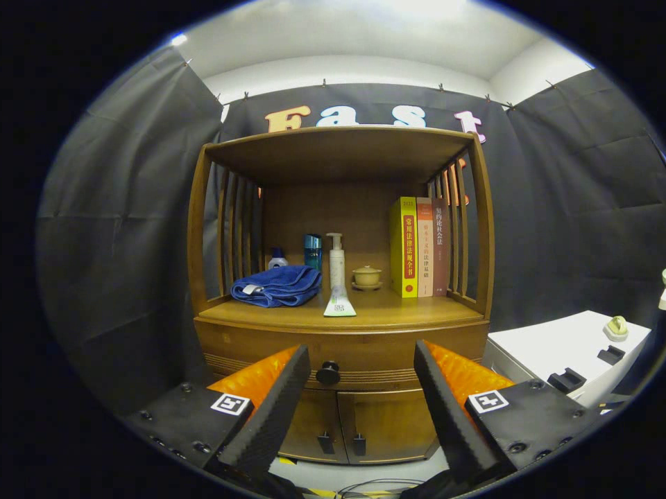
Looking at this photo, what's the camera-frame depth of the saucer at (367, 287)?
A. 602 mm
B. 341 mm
A
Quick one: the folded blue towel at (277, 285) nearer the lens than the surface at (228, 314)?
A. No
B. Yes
A
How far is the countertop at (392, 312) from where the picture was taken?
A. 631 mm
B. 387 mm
B
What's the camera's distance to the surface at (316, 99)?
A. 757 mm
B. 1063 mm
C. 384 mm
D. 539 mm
B
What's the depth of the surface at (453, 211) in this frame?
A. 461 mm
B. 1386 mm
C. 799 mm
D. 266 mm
A
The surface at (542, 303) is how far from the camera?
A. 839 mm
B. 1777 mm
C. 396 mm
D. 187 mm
A
